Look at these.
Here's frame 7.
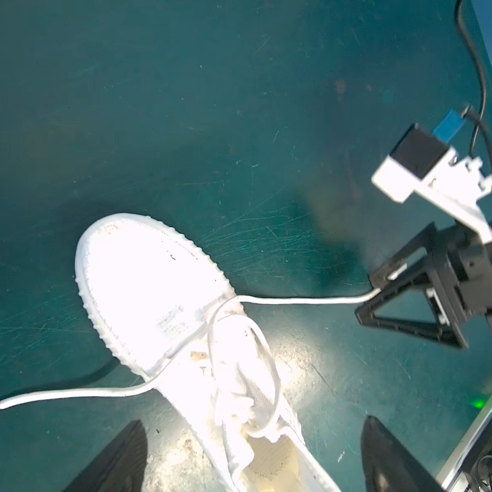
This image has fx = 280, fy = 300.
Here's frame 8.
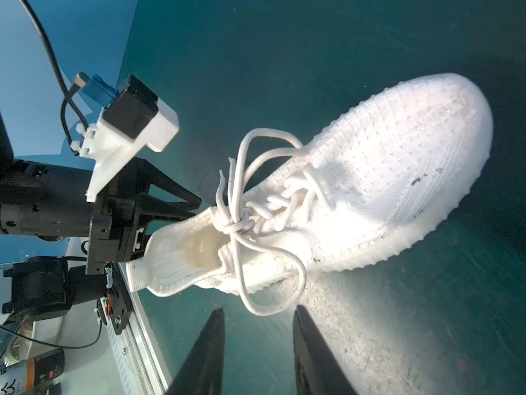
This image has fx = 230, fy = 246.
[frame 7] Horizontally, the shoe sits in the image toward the left.
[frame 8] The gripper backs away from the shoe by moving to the left.
